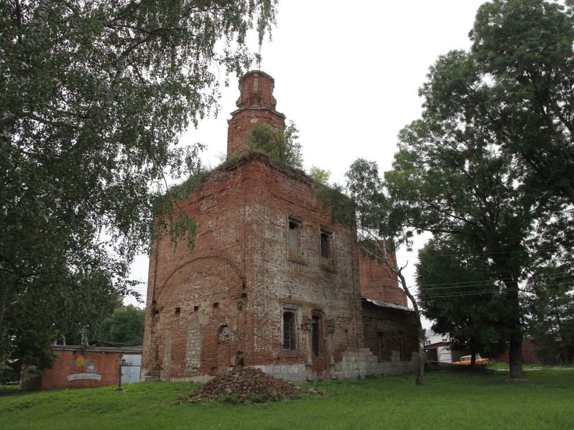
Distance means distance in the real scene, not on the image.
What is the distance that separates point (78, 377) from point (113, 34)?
2212 centimetres

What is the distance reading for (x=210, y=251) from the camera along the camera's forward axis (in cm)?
1642

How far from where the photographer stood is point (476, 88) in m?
18.3

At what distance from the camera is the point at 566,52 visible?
16116 millimetres

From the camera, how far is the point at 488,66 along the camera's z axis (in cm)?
1755

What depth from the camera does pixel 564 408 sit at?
9.47 meters

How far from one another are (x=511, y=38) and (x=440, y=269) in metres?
10.2

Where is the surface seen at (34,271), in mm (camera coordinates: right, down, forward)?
(-4061, 909, 6848)

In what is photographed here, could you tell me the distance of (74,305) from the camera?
7122 millimetres

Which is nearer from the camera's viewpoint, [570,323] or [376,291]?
[570,323]

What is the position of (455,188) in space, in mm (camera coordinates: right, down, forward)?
(7551, -1194, 18661)

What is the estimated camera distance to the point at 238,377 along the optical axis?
12.3 m

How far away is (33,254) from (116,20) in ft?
18.9

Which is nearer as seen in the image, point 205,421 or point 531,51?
point 205,421

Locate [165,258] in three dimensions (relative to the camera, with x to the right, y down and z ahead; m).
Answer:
(-5.33, 1.92, 18.52)

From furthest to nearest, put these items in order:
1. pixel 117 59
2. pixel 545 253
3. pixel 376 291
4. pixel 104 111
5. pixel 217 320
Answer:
pixel 376 291, pixel 545 253, pixel 217 320, pixel 117 59, pixel 104 111

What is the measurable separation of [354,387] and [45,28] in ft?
43.3

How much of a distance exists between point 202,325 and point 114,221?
8.05 m

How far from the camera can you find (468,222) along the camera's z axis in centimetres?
1902

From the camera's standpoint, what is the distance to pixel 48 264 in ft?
21.0

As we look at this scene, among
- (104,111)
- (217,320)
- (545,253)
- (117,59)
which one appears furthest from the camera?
(545,253)

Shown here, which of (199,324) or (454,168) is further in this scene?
(454,168)

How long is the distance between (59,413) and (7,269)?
20.1ft
